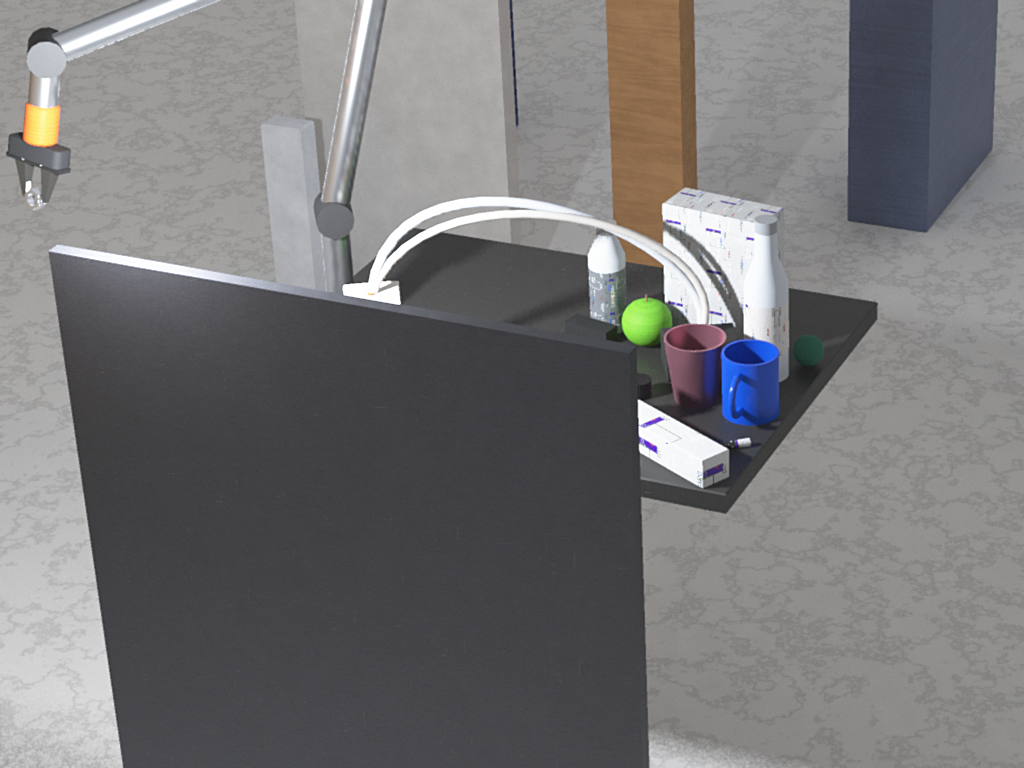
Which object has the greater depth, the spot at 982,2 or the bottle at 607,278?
The spot at 982,2.

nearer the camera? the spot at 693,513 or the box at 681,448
The box at 681,448.

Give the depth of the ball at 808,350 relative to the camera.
3.63 meters.

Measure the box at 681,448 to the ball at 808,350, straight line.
0.33 meters.

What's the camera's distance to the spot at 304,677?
3.41 meters.

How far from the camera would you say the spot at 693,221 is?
3.65 meters.

